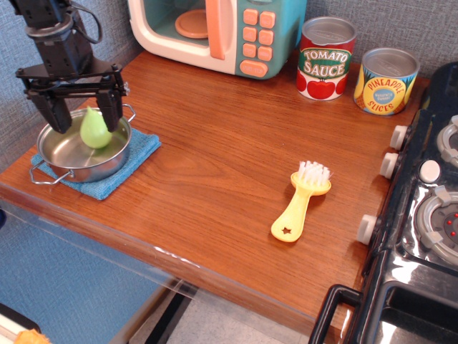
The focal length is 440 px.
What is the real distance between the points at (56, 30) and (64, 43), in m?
0.013
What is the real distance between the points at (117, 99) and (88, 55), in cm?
4.9
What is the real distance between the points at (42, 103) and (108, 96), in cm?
6.7
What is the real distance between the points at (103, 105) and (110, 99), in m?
0.011
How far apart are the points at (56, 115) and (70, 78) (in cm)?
5.4
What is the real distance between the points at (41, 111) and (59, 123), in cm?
2.2
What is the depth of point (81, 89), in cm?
41.1
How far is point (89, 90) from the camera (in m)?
0.411
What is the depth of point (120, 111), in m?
0.444
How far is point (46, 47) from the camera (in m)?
0.374
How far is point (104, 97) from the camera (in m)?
0.403
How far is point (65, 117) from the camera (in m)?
0.449
